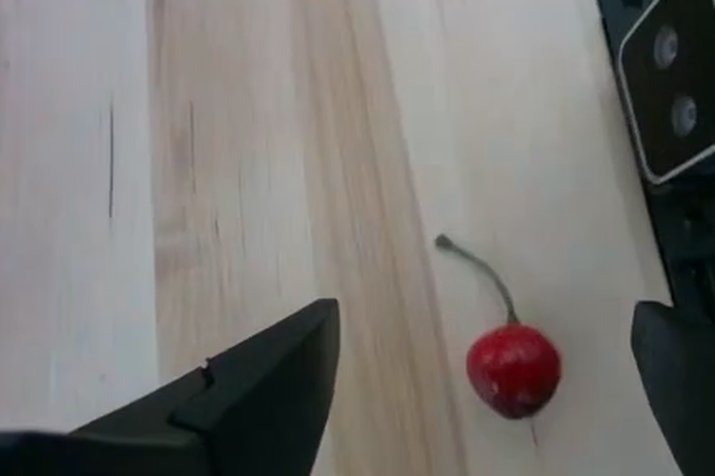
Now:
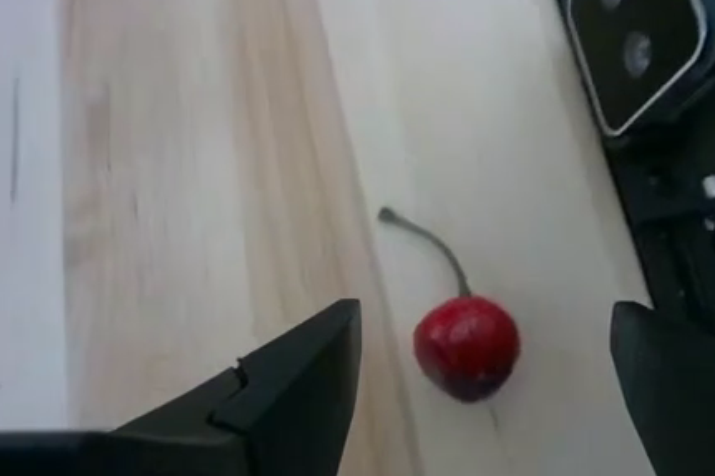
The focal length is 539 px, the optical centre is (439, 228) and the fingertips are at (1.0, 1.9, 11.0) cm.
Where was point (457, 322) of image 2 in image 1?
[505, 347]
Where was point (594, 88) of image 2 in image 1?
[640, 138]
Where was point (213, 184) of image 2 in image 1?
[286, 205]
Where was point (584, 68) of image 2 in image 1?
[632, 118]
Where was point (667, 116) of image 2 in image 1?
[708, 170]
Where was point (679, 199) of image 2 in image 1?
[711, 240]
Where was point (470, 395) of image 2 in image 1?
[515, 413]
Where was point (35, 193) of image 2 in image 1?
[129, 209]
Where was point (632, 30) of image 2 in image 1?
[681, 92]
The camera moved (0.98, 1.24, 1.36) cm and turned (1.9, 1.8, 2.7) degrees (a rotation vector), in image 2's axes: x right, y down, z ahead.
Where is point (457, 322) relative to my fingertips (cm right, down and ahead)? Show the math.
Match in image 1: (505, 347)
Lens distortion: small
Corrected for the turn = (505, 347) rotated by (-1.9, -1.8, -2.7) degrees = (494, 363)
Parallax in y = 363 − 322 = 41 px
Pixels from centre = 363 − 228 = 135 px
Depth = (focal length × move down − pixels from centre × move ahead) ÷ parallax = (539 × 1.24 − 135 × 1.36) ÷ 41 = (668.36 − 183.6) ÷ 41 = 484.76 ÷ 41 = 11.8 cm
Right of the camera = (x − centre x) × depth ÷ focal length = (457 − 439) × 11.8 ÷ 539 = 0.4 cm
Down from the camera = (y − centre y) × depth ÷ focal length = (322 − 228) × 11.8 ÷ 539 = 2.1 cm
Offset = (right, down, depth) − fingertips = (0.4, 2.1, 11.8) − (1.0, 1.9, 11.0) = (-0.6, 0.2, 0.8) cm
Would the fingertips close on that exact spot? maybe
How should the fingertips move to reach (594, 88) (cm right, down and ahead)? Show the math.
Match in image 1: (640, 138)
Lens distortion: small
Corrected for the turn = (640, 138) rotated by (-1.9, -1.8, -2.7) degrees = (616, 148)
Parallax in y = 148 − 88 = 60 px
Pixels from centre = 148 − 228 = -80 px
Depth = (focal length × move down − pixels from centre × move ahead) ÷ parallax = (539 × 1.24 − (-80) × 1.36) ÷ 60 = (668.36 − (-108.8)) ÷ 60 = 777.16 ÷ 60 = 13.0 cm
Right of the camera = (x − centre x) × depth ÷ focal length = (594 − 439) × 13.0 ÷ 539 = 3.7 cm
Down from the camera = (y − centre y) × depth ÷ focal length = (88 − 228) × 13.0 ÷ 539 = -3.4 cm
Offset = (right, down, depth) − fingertips = (3.7, -3.4, 13.0) − (1.0, 1.9, 11.0) = (2.7, -5.3, 2.0) cm
Would the fingertips close on that exact spot? no
